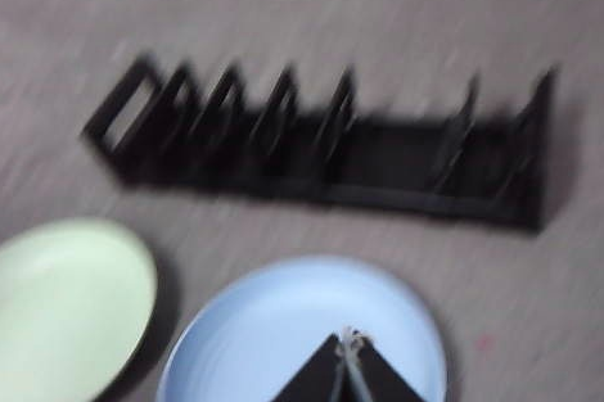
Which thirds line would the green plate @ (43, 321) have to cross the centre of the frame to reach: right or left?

Right.

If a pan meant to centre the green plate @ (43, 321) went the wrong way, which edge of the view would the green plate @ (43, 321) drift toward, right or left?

Left.

